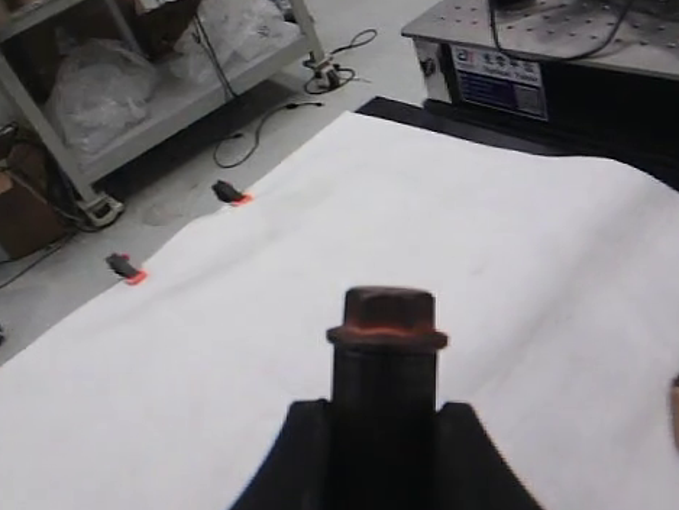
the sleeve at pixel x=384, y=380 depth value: 10.9 cm
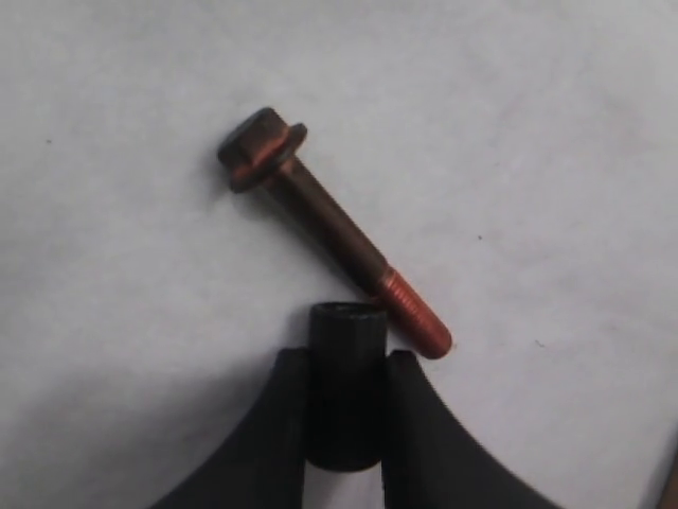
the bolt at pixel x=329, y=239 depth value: 11.6 cm
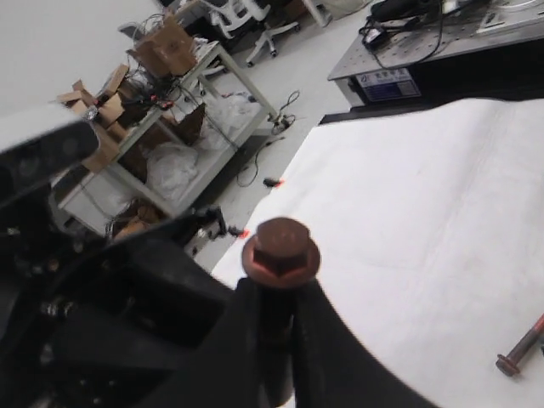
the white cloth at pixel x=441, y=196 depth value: 55.8 cm
